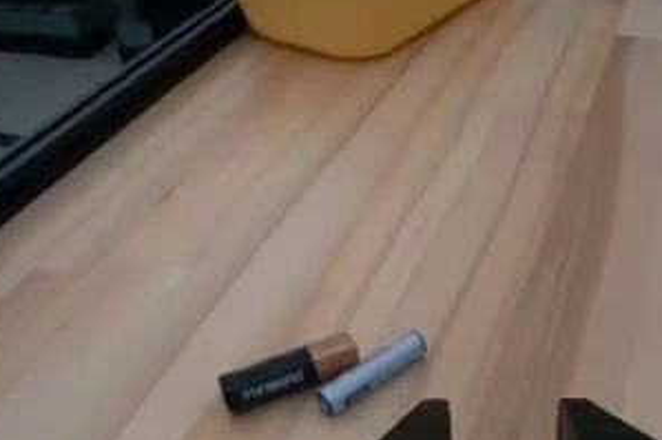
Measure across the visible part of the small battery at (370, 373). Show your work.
Physical size ~ 4.3 cm
Edge pixels: (321, 406), (423, 340)
Size in pixels = sqrt((423 - 321)**2 + (406 - 340)**2) = 121 px
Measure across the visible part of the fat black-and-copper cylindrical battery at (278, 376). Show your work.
Physical size ~ 4.8 cm
Edge pixels: (225, 396), (358, 348)
Size in pixels = sqrt((358 - 225)**2 + (396 - 348)**2) = 141 px
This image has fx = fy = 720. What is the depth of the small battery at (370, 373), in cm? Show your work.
Distance = focal length * physical size / size in pixels = 720 * 4.3 / 121 = 25.6 cm
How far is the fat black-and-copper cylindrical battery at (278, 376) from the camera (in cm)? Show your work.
Distance = focal length * physical size / size in pixels = 720 * 4.8 / 141 = 24.5 cm
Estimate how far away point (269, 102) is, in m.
0.41
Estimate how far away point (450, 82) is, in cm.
42.0
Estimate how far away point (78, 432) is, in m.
0.24
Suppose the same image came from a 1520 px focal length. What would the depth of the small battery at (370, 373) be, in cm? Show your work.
Distance = focal length * physical size / size in pixels = 1520 * 4.3 / 121 = 54.0 cm
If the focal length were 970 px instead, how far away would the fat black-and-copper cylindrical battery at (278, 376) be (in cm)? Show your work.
Distance = focal length * physical size / size in pixels = 970 * 4.8 / 141 = 33.0 cm
